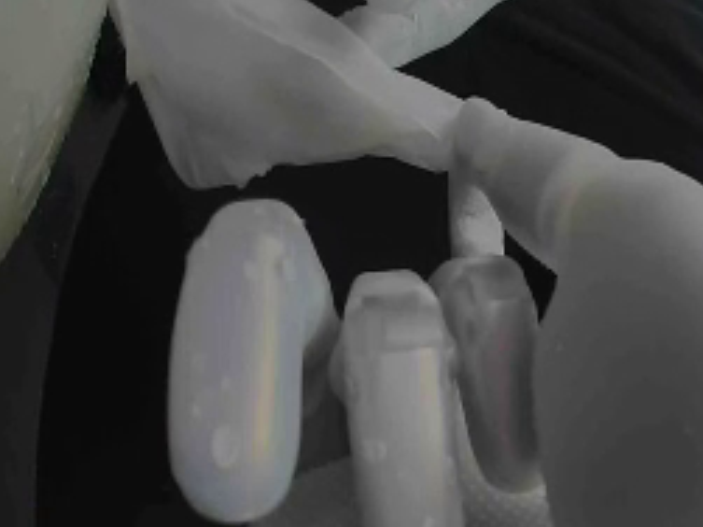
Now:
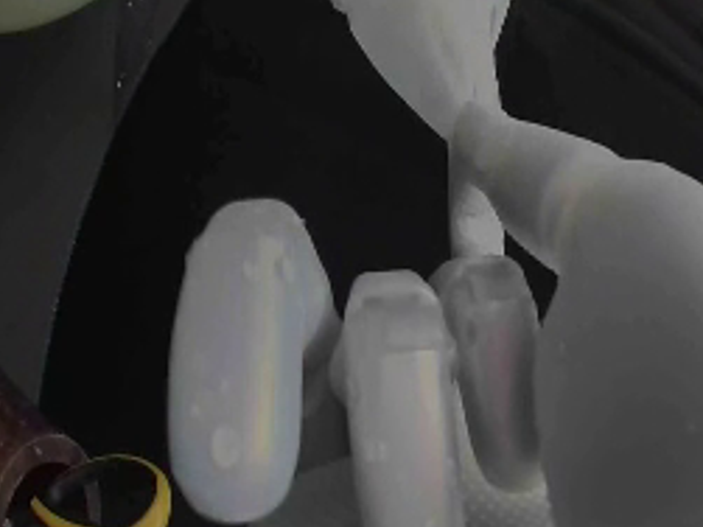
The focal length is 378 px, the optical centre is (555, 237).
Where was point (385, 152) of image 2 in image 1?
[339, 228]
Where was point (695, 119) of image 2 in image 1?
[658, 136]
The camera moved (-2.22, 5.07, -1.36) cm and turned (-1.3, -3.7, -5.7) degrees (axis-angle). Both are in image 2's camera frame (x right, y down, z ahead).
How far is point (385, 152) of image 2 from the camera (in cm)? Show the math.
Same point in image 1: (339, 228)
Lens distortion: too large to triangulate
Depth by eye ~ 53.1 cm
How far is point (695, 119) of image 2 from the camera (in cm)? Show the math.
Same point in image 1: (658, 136)
Lens distortion: too large to triangulate
Depth by eye ~ 94.2 cm
